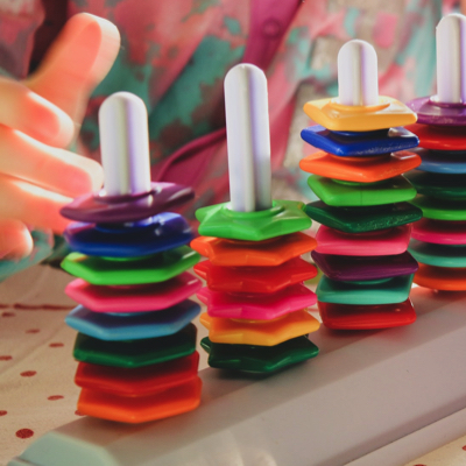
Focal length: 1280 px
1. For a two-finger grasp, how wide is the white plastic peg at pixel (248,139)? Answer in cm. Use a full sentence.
Measured across, the white plastic peg at pixel (248,139) comes to 1.5 centimeters.
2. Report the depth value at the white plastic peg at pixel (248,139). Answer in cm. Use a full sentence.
From the viewpoint of this photo, the white plastic peg at pixel (248,139) is 45.7 centimeters away.
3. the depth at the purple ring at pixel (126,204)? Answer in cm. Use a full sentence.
From where the picture was taken, the purple ring at pixel (126,204) is about 42.6 centimeters away.
